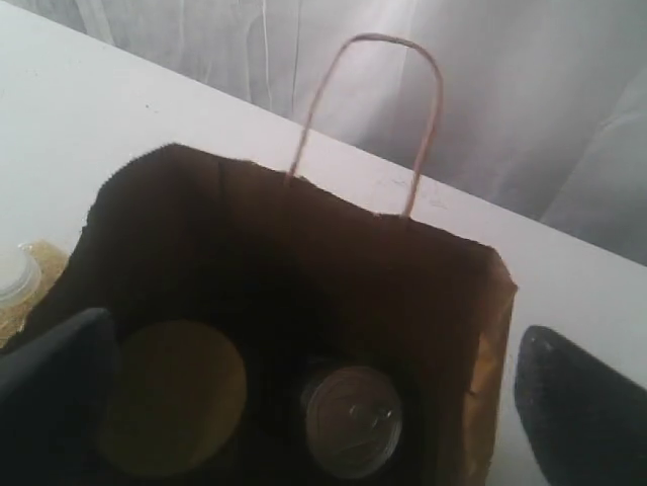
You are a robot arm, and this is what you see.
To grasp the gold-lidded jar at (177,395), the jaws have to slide left.
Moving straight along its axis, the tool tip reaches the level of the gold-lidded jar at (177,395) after 13 cm.
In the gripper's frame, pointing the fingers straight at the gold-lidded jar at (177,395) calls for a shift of 8 cm left and 12 cm down.
